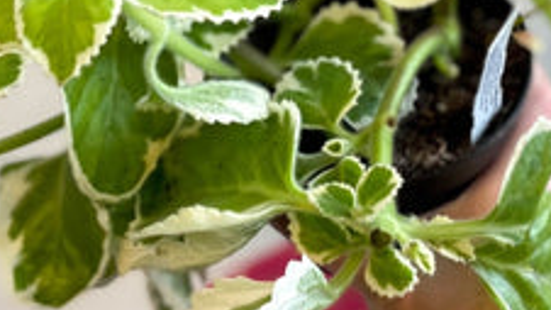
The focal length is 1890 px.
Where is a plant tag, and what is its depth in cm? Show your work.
Position in the image: (491, 79)
Opposite edges: (474, 142), (513, 10)
Size in the image = √((513 - 474)² + (142 - 10)²) = 138 px
Actual size ≈ 5.0 cm
Depth = focal length × actual size / size in the image = 1890 × 5.0 / 138 = 68.5 cm
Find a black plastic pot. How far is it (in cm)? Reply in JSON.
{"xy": [447, 96], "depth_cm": 76.8}
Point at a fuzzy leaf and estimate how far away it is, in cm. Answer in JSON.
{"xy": [540, 262], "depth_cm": 66.5}
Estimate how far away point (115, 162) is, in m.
0.67
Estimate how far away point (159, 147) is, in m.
0.69
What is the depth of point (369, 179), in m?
0.64
